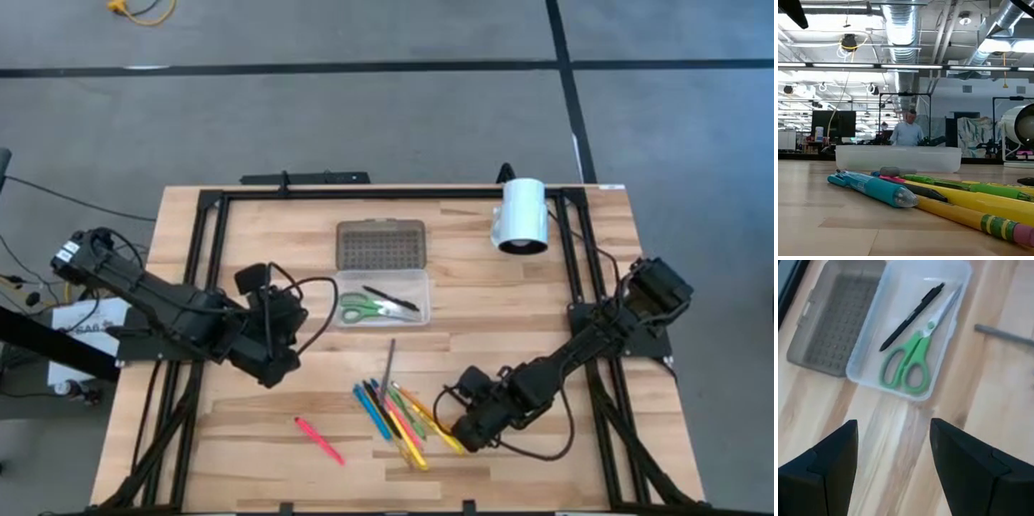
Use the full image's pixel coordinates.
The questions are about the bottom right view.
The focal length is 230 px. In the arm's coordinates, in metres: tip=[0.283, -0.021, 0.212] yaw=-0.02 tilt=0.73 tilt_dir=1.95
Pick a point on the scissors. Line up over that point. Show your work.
Scissors: at (909, 363)
Where the gripper would land: (937, 452)
Offset right in the picture ~ -0.030 m
Offset up in the picture ~ 0.127 m
Picture right, in the arm's axes = (cos(yaw), sin(yaw)) = (cos(-0.02), sin(-0.02)) = (1.000, -0.020)
Picture up, in the arm's axes = (-sin(yaw), cos(yaw)) = (0.020, 1.000)
Move = offset right * picture right + offset up * picture up = -0.030 * (1.000, -0.020) + 0.127 * (0.020, 1.000) = (-0.027, 0.128) m
Goal = tip + move = (0.283, -0.021) + (-0.027, 0.128) = (0.256, 0.107) m
Distance to move = sqrt((-0.027)**2 + 0.128**2) = 0.131 m
Lined up already (within 0.02 m)? 0.131 >= 0.02, so no
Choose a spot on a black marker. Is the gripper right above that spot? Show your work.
Black marker: at (910, 316)
Where the gripper would land: (937, 452)
Offset right in the picture ~ -0.023 m
Offset up in the picture ~ 0.207 m
Picture right, in the arm's axes = (cos(yaw), sin(yaw)) = (cos(-0.02), sin(-0.02)) = (1.000, -0.020)
Picture up, in the arm's axes = (-sin(yaw), cos(yaw)) = (0.020, 1.000)
Move = offset right * picture right + offset up * picture up = -0.023 * (1.000, -0.020) + 0.207 * (0.020, 1.000) = (-0.019, 0.207) m
Goal = tip + move = (0.283, -0.021) + (-0.019, 0.207) = (0.264, 0.186) m
Distance to move = sqrt((-0.019)**2 + 0.207**2) = 0.208 m
Lined up (within 0.02 m)? 0.208 >= 0.02, so no
